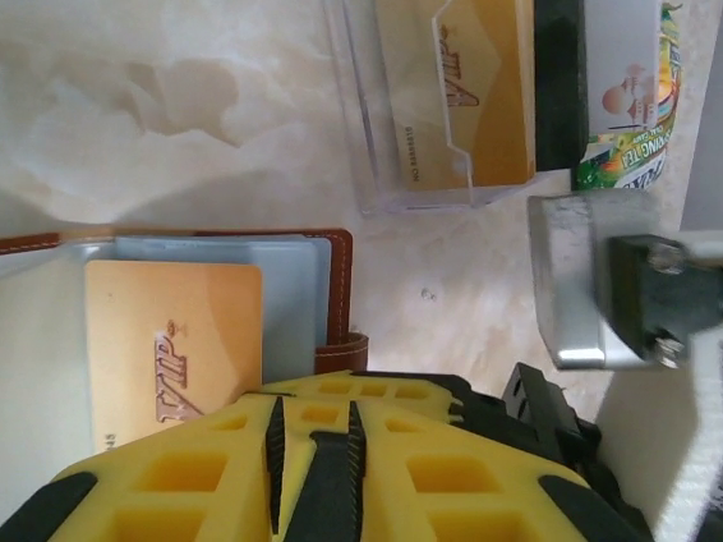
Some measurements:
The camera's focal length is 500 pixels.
| fingertip distance (the spare cards located at column 456, row 70) | 16.0 cm |
| TCP lateral offset to the orange-yellow credit card located at column 175, row 338 | left: 4.3 cm |
| the orange-yellow credit card located at column 175, row 338 camera range | 15.1 cm |
